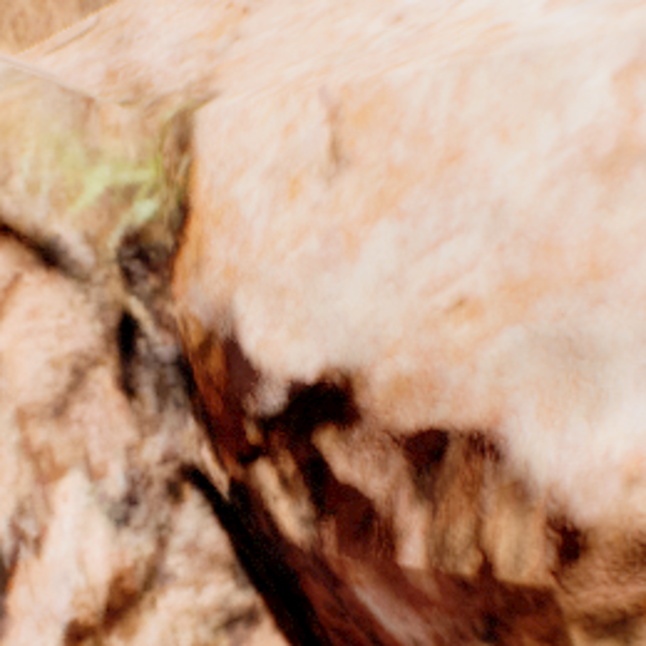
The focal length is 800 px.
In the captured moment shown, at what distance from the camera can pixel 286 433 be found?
4651mm

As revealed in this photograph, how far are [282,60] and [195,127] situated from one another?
2.45 ft

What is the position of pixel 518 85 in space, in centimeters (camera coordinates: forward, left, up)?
(398, -83, 103)

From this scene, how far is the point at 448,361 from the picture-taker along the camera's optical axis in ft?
13.1

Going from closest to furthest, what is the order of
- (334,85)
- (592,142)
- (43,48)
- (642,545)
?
(642,545) < (592,142) < (334,85) < (43,48)

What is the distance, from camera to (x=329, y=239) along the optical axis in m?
4.64

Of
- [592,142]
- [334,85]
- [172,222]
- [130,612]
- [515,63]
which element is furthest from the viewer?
[172,222]

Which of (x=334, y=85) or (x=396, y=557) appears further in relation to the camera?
(x=334, y=85)

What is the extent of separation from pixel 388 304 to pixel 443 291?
0.32 meters

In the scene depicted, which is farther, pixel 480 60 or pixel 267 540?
pixel 267 540

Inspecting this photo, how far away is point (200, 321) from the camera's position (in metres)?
5.43

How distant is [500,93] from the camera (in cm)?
404

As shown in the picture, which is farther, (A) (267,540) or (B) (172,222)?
(B) (172,222)

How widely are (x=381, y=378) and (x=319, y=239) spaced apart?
3.09 feet

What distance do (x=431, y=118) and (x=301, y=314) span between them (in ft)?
4.02

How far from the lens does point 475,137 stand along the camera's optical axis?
161 inches

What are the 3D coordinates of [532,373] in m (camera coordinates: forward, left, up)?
(3.69, -0.88, -0.25)

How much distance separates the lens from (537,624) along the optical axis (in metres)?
3.21

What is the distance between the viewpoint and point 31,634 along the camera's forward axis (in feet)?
17.2

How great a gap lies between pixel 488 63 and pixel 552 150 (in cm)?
60

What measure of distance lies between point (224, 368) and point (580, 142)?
95.9 inches

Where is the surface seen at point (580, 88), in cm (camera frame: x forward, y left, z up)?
(378, -104, 96)

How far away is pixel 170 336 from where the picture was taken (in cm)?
570
